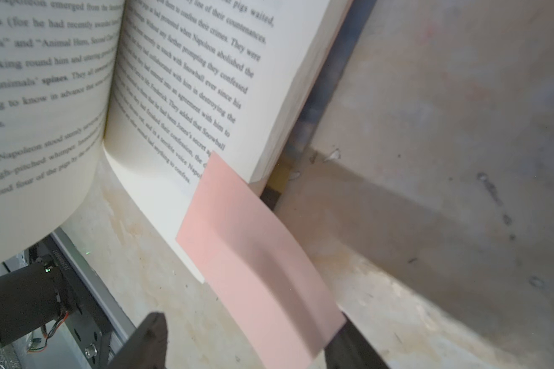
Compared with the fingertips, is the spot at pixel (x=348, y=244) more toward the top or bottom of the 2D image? Top
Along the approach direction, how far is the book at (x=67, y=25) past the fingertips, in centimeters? Roughly 5.7 centimeters
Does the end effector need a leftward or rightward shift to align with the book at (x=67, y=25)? Left
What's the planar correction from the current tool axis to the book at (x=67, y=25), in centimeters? 7.4 centimeters to the left, 8.0 centimeters up
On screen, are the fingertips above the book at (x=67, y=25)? No
